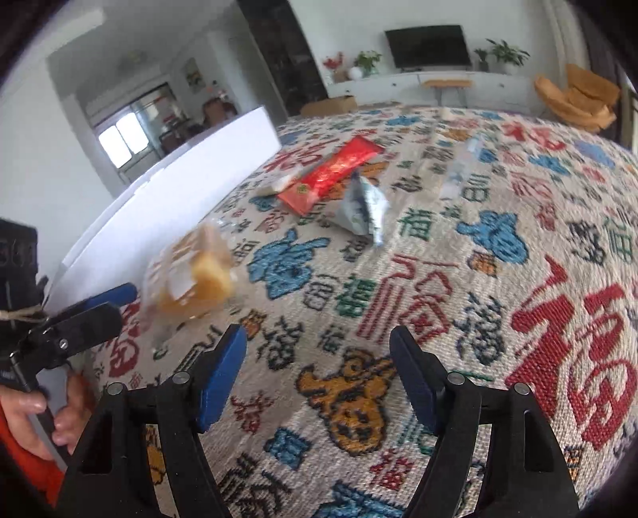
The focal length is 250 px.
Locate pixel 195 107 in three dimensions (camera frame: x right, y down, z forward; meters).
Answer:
(-2.456, -3.211, 3.860)

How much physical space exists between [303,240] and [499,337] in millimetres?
172

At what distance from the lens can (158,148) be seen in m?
3.961

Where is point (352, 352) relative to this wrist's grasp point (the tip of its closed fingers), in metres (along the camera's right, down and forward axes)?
(0.020, 0.013, 0.001)

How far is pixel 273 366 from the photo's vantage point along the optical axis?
0.460 feet

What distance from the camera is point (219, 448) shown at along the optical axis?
108 millimetres

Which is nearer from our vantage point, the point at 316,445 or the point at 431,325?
the point at 316,445

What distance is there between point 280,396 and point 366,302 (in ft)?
0.254

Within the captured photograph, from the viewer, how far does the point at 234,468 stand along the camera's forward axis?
97 mm

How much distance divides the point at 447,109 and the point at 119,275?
0.622 m

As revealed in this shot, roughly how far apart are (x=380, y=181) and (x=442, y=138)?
0.142m

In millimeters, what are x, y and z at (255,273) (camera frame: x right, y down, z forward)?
(-52, 8, 210)

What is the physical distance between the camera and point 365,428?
0.323 feet

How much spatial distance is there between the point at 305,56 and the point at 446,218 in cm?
333.2

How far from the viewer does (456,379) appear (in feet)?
0.220

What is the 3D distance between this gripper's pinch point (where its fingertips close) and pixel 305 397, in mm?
38

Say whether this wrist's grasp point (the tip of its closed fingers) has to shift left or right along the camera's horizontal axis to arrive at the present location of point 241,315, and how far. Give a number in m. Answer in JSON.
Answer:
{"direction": "left", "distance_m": 0.058}

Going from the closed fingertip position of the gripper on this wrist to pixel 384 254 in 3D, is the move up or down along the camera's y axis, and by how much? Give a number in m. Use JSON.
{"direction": "up", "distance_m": 0.044}

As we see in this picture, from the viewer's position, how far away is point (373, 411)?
0.340 ft

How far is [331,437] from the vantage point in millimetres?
100

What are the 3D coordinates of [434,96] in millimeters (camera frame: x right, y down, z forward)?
(1240, -1752, 1910)

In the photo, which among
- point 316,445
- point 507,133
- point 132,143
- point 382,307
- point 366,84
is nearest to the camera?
point 316,445

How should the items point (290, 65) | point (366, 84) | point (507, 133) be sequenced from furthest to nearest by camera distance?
point (290, 65) → point (366, 84) → point (507, 133)

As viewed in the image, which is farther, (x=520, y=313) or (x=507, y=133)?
(x=507, y=133)

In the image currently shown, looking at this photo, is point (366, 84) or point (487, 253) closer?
point (487, 253)

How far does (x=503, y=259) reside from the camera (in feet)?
0.434

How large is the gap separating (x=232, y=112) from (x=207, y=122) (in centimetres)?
51.7
